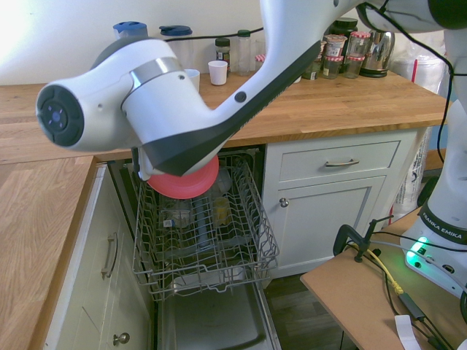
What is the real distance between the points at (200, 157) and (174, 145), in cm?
3.5
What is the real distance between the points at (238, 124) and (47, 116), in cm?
22.2
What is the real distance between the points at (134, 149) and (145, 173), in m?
0.05
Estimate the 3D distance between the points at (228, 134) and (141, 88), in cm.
11.6
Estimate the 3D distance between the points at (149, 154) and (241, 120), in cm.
12.0
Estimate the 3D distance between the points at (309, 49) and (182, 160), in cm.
19.4
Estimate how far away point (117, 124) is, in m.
0.37
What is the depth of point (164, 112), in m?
0.34
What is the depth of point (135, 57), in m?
0.33
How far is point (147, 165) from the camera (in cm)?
50.8
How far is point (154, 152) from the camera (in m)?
0.35
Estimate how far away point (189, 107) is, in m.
0.35
